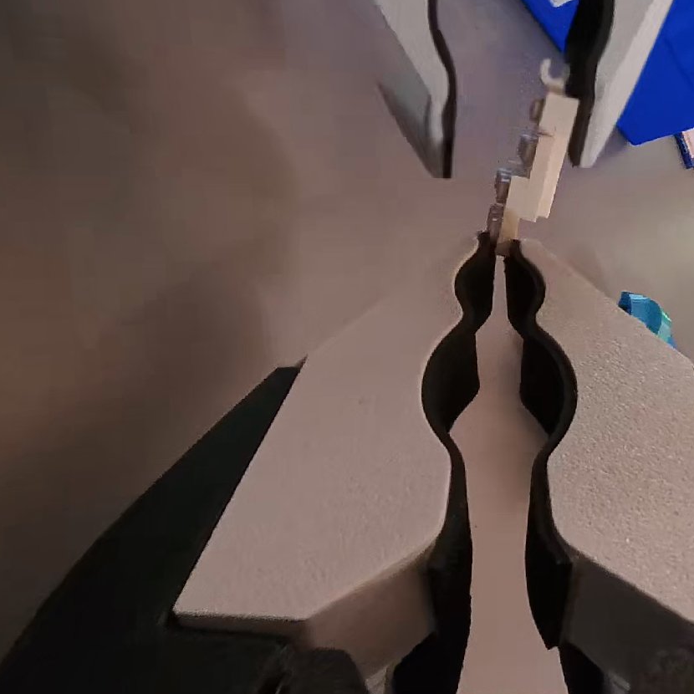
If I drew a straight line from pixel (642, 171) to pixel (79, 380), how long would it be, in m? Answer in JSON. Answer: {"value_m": 0.360}
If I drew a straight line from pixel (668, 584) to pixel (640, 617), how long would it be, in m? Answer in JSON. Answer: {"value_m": 0.004}
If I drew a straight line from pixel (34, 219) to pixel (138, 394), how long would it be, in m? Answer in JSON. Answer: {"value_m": 0.036}
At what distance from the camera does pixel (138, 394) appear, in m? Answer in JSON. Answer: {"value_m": 0.140}
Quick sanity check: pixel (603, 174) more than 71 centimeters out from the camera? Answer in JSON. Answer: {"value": false}
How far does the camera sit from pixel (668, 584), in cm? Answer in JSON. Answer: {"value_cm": 6.3}
